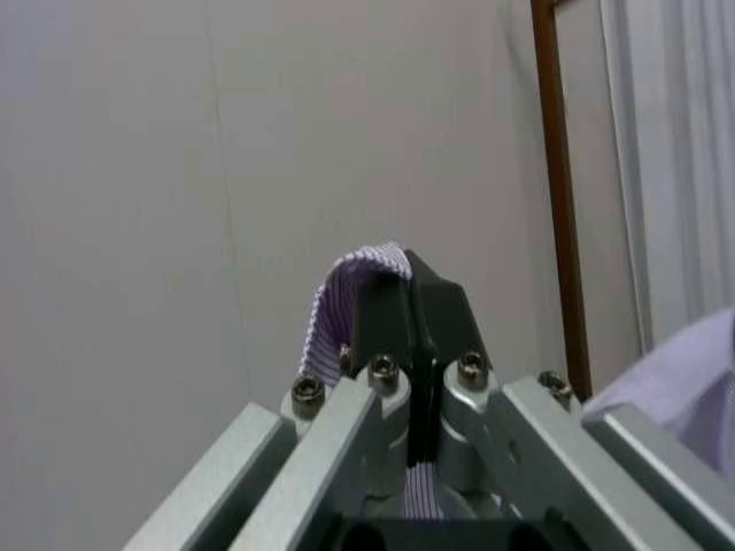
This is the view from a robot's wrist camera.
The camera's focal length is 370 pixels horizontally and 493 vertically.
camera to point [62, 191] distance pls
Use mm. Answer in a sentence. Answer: From the lens, point [62, 191] is about 487 millimetres away.
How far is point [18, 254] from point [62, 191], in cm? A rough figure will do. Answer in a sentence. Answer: In the real scene, point [18, 254] and point [62, 191] are separated by 8 centimetres, point to point.
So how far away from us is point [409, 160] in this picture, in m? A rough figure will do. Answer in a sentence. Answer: The camera is separated from point [409, 160] by 0.74 metres.
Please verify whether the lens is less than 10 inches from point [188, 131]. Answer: No
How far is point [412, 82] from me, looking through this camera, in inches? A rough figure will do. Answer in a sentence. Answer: From the lens, point [412, 82] is about 29 inches away.
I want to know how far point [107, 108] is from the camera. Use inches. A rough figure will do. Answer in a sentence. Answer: From the lens, point [107, 108] is about 20 inches away.
